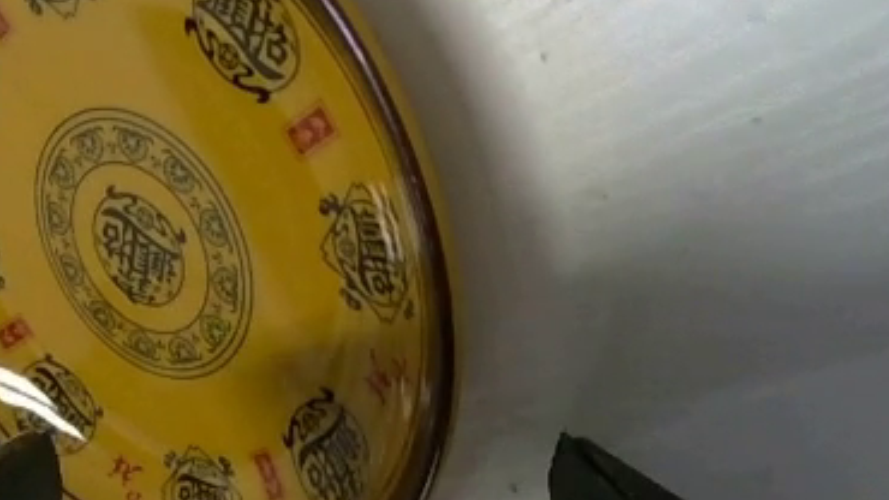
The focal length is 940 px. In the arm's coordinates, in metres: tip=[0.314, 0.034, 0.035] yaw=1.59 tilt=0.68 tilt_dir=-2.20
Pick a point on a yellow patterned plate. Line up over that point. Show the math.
Yellow patterned plate: pixel (128, 171)
Going straight down, the gripper lands at: (362, 410)
Gap right in the image ~ -0.051 m
Gap up in the image ~ 0.032 m
Image right, in the arm's axes = (cos(yaw), sin(yaw)) = (cos(1.59), sin(1.59)) = (-0.019, 1.000)
Image up, in the arm's axes = (-sin(yaw), cos(yaw)) = (-1.000, -0.019)
Move = gap right * image right + gap up * image up = -0.051 * (-0.019, 1.000) + 0.032 * (-1.000, -0.019) = (-0.031, -0.052) m
Target = tip + move = (0.314, 0.034) + (-0.031, -0.052) = (0.283, -0.018) m
Distance to move = sqrt((-0.031)**2 + (-0.052)**2) = 0.061 m
Lined up already (within 0.02 m)? 0.061 >= 0.02, so no
